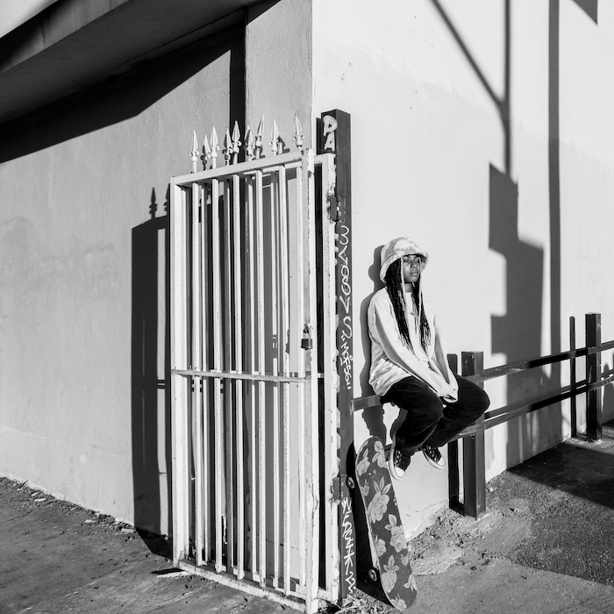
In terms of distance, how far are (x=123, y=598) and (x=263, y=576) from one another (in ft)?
2.67

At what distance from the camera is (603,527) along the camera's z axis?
4.30 metres

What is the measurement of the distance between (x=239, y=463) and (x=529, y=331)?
306 centimetres

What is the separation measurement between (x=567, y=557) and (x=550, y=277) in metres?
2.83

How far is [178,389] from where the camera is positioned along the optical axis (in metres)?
4.04

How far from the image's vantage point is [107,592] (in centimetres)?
381

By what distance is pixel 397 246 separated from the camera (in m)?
3.71

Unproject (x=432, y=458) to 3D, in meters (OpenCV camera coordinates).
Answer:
(0.76, 0.91, 4.00)

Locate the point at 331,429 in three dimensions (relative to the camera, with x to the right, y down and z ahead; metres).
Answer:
(0.13, 0.64, 3.47)

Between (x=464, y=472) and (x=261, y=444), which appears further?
(x=464, y=472)

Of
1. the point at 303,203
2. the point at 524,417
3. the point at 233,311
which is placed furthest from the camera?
the point at 524,417

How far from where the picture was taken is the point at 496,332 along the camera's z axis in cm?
519

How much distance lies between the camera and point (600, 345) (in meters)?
6.21

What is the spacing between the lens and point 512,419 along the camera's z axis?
5.51m

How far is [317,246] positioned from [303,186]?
35cm

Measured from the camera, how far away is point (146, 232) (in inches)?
187

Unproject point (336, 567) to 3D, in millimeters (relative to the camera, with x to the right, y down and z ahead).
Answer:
(155, 1373, 3490)

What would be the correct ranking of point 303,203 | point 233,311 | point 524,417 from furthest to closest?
point 524,417, point 233,311, point 303,203

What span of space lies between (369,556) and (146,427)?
1.94 meters

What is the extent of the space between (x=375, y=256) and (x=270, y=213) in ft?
2.21

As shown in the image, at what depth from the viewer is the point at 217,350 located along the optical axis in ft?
12.7

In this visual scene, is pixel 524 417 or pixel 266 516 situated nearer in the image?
pixel 266 516

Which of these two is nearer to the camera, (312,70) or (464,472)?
(312,70)
